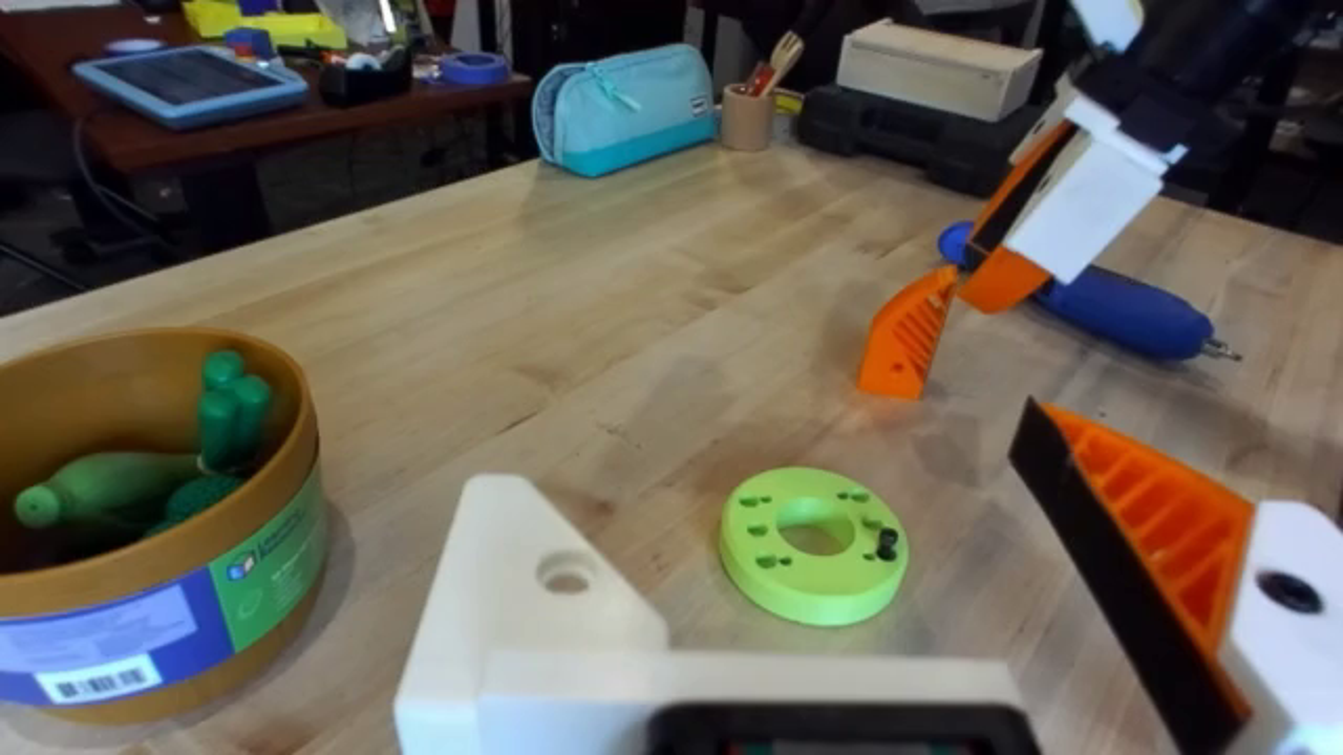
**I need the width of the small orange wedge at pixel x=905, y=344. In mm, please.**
41 mm

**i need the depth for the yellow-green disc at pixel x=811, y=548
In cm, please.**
36.9 cm

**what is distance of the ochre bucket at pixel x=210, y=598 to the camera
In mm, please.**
265 mm

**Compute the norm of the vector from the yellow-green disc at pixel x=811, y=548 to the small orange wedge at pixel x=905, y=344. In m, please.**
0.162 m

